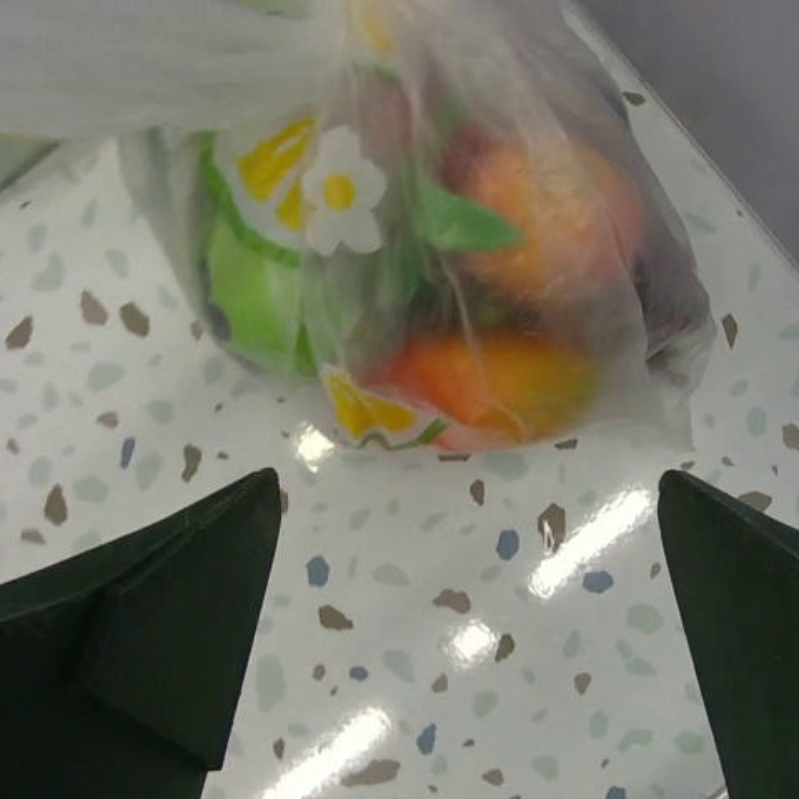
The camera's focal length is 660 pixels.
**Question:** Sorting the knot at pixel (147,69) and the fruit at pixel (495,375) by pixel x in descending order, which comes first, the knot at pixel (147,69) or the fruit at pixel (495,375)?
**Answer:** the fruit

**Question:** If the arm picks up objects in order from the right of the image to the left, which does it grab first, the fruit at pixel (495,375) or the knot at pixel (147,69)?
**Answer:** the fruit

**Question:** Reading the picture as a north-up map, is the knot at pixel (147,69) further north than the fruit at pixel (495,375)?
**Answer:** yes

